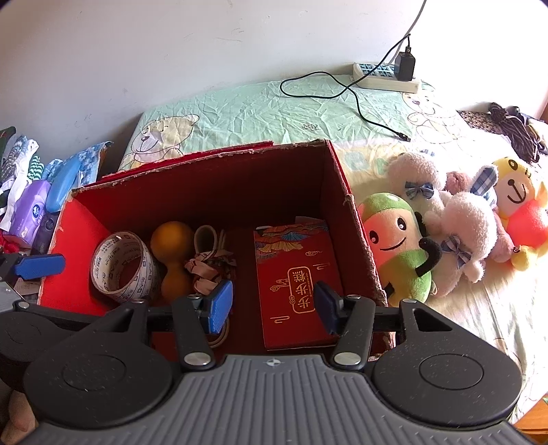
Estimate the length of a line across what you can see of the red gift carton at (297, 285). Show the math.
True span ≈ 8.1 cm
Opposite edges: (259, 289), (340, 281)
Span in pixels = √((340 − 259)² + (289 − 281)²) = 81 px
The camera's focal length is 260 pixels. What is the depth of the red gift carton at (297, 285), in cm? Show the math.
Depth = focal length × true span / span in pixels = 260 × 8.1 / 81 = 26.0 cm
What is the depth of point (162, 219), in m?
0.298
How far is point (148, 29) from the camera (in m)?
0.400
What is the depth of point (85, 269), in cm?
24.3
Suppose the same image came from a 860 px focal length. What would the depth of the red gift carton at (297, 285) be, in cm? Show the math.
Depth = focal length × true span / span in pixels = 860 × 8.1 / 81 = 86.0 cm
